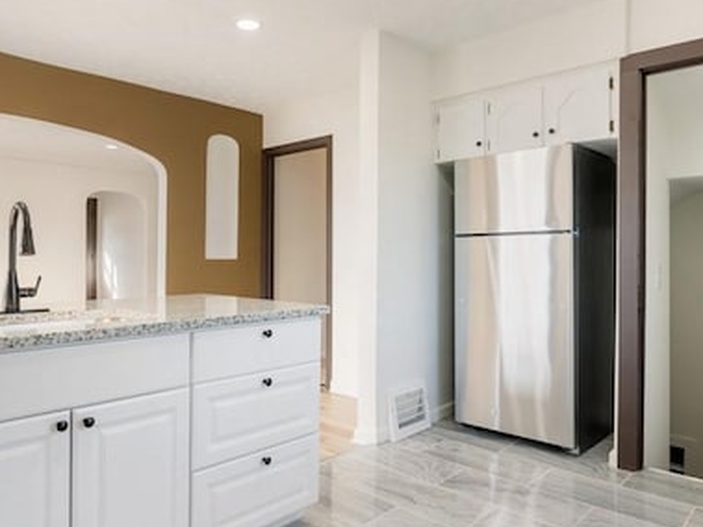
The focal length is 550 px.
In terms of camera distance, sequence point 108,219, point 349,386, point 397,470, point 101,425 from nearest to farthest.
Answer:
point 101,425, point 397,470, point 349,386, point 108,219

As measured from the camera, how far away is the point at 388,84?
3401 mm

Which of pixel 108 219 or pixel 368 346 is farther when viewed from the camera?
pixel 108 219

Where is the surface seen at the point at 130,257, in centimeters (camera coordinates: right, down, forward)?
(-304, -9, 728)

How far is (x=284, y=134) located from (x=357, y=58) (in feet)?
4.40

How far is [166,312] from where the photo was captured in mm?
1990

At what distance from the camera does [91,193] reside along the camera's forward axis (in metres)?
6.68

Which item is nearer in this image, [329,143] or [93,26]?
[93,26]

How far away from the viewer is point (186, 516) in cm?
182

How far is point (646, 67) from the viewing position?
9.61 ft

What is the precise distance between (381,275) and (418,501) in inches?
50.4

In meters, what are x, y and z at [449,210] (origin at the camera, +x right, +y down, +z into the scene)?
(0.68, -0.38, 3.92)

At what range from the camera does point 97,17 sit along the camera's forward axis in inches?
117

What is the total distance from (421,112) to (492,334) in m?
1.52

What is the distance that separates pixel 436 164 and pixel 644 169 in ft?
4.07

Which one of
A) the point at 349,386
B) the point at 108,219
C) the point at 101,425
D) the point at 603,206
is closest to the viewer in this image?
the point at 101,425

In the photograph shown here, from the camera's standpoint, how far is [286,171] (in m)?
5.23

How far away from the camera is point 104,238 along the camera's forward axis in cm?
756

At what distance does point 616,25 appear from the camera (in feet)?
9.83

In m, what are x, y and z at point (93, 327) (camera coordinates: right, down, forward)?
(-0.77, 0.19, 1.58)

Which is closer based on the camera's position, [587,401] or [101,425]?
[101,425]

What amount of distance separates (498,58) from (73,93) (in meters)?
2.93

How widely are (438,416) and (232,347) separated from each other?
2.24 m
